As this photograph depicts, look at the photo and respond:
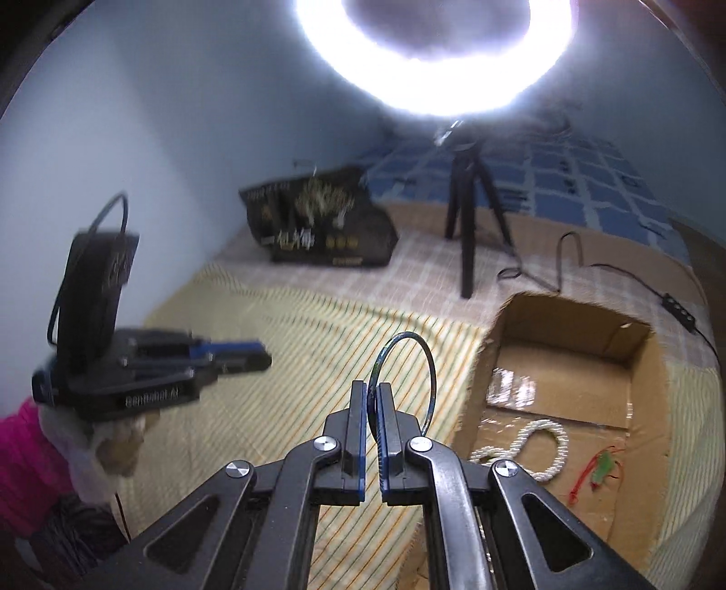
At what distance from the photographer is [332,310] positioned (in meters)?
0.358

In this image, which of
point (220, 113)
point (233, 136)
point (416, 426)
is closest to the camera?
point (416, 426)

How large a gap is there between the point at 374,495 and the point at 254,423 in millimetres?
152

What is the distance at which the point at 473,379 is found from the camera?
18.4 centimetres

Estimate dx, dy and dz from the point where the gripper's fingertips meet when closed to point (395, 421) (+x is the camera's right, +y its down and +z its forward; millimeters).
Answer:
(10, 1, -37)

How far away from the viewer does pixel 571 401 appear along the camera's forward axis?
19.5cm

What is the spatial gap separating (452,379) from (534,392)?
0.082 meters

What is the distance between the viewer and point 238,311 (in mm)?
406

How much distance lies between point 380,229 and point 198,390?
0.299m

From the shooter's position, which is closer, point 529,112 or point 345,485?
point 345,485

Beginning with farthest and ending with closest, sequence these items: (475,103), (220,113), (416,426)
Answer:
(220,113) > (475,103) > (416,426)

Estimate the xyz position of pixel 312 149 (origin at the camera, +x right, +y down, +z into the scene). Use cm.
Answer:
(-16.1, -50.8, 73.5)

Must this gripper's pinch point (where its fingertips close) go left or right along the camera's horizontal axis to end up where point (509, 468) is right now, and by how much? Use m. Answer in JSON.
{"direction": "right", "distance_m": 0.040}

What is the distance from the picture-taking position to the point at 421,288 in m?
0.347

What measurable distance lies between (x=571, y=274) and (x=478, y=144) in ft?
0.683

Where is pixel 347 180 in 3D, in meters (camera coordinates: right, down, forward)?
(-0.023, -0.167, 0.318)

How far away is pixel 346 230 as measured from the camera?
14.53 inches

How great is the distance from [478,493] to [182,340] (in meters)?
0.211

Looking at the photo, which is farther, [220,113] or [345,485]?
[220,113]

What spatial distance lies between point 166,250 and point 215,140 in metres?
0.276

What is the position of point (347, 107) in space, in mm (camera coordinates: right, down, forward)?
(-63, -737, 789)

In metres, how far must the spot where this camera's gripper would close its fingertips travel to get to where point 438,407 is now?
0.137

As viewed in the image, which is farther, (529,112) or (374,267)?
(529,112)

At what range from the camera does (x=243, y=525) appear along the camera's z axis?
0.163 feet

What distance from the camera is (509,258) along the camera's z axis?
0.348 metres

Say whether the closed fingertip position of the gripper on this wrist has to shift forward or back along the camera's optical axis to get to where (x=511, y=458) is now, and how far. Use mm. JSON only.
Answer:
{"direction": "forward", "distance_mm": 51}

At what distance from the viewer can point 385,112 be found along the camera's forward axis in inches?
34.75
